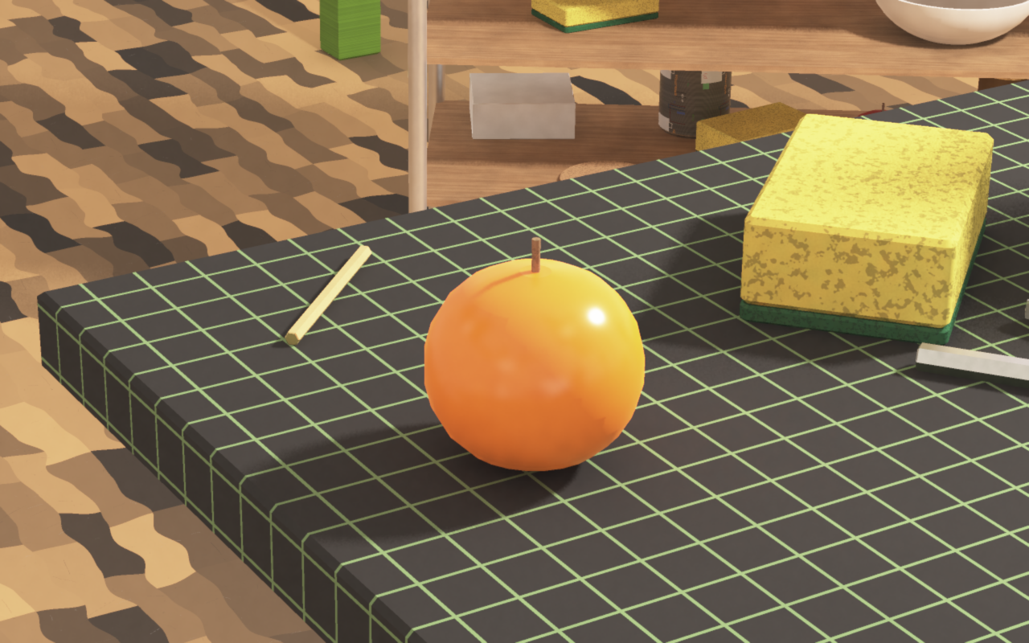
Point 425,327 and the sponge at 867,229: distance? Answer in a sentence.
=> The distance is about 148 mm.
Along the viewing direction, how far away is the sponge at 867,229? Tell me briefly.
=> Estimated at 849 mm.
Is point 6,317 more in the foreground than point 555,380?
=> no
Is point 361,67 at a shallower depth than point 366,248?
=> no
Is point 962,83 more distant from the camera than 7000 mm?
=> no
